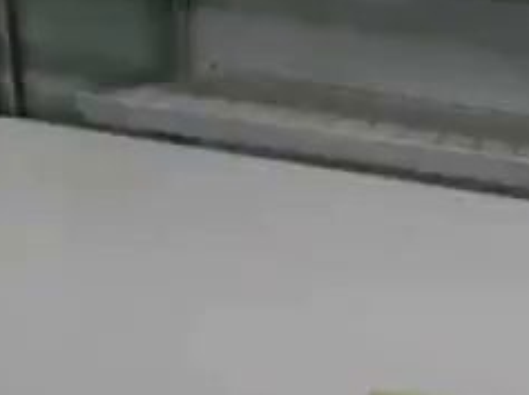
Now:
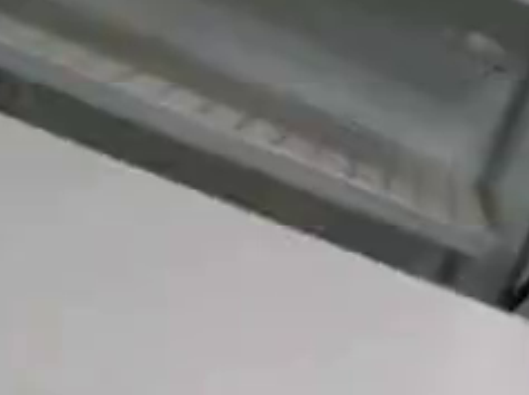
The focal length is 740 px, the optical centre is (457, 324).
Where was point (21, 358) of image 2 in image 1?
[215, 314]
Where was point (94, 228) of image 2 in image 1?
[272, 214]
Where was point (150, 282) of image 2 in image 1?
[327, 247]
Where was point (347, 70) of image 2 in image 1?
[493, 63]
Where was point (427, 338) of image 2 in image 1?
out of view
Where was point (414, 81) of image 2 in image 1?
out of view
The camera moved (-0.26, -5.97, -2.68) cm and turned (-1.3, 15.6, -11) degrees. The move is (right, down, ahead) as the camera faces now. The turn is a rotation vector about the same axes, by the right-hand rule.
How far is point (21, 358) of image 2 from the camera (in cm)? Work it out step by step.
Match in image 1: (215, 314)
Lens distortion: small
Corrected for the turn = (215, 314) rotated by (1.3, -15.6, 11) degrees = (-26, 221)
Shift in y = 221 − 358 = -137 px
Pixels from centre = 221 − 324 = -103 px
Depth = (focal length × move down − pixels from centre × move ahead) / shift = (740 × (-5.97) − (-103) × (-2.68)) / (-137) = (-4417.8 − 276.04) / (-137) = -4693.84 / (-137) = 34.3 cm
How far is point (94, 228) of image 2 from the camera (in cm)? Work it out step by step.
Match in image 1: (272, 214)
Lens distortion: small
Corrected for the turn = (272, 214) rotated by (1.3, -15.6, 11) degrees = (67, 125)
Shift in y = 125 − 228 = -103 px
Pixels from centre = 125 − 324 = -199 px
Depth = (focal length × move down − pixels from centre × move ahead) / shift = (740 × (-5.97) − (-199) × (-2.68)) / (-103) = (-4417.8 − 533.32) / (-103) = -4951.12 / (-103) = 48.1 cm
